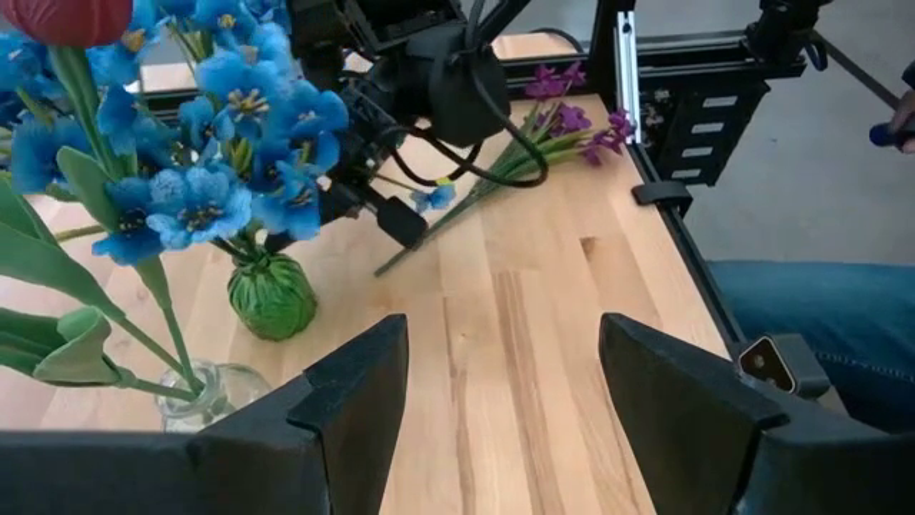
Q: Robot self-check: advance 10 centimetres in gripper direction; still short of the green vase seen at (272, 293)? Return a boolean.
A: True
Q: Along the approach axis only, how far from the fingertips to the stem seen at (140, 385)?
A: About 7.0 centimetres.
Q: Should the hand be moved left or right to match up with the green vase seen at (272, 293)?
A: Left.
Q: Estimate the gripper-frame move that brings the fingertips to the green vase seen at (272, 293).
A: 16.4 centimetres to the left; 9.6 centimetres down; 24.5 centimetres forward.
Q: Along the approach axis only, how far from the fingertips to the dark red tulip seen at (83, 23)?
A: About 5.4 centimetres.
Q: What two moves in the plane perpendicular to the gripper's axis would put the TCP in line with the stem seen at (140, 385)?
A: 14.8 centimetres to the left; 6.2 centimetres down.
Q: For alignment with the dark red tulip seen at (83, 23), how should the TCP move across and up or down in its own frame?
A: 12.2 centimetres to the left; 7.5 centimetres up.
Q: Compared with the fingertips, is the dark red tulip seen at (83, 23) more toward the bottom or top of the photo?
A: Top.
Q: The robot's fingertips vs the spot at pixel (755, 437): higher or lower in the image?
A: Higher.
